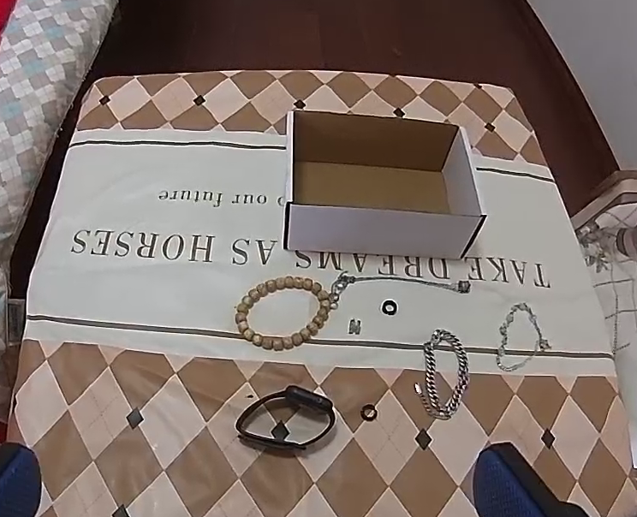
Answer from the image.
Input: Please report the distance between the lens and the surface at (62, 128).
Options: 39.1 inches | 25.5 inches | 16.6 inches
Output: 25.5 inches
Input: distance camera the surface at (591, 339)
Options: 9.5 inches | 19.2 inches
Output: 19.2 inches
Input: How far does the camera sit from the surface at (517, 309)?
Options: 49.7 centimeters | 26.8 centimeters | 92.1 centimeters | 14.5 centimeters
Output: 49.7 centimeters
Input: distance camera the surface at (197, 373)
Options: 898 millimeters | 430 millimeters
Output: 430 millimeters
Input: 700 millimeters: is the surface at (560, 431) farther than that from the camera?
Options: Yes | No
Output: No
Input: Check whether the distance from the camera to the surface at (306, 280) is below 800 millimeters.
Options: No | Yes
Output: Yes
